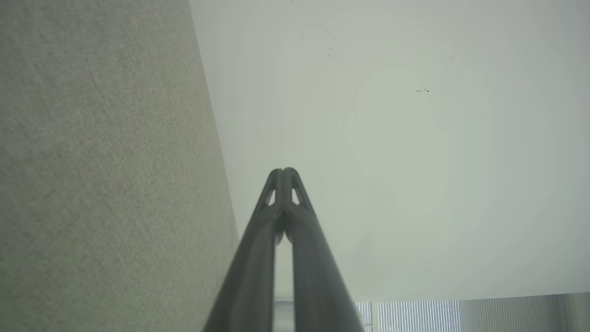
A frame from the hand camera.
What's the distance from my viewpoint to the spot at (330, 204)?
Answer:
82.5 cm
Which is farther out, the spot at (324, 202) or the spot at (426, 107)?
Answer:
The spot at (324, 202)
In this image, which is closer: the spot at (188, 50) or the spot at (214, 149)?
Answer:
The spot at (188, 50)
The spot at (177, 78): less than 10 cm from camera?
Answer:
No
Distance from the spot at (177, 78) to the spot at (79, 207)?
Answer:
18.0 cm
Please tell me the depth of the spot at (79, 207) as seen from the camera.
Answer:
14.3 cm
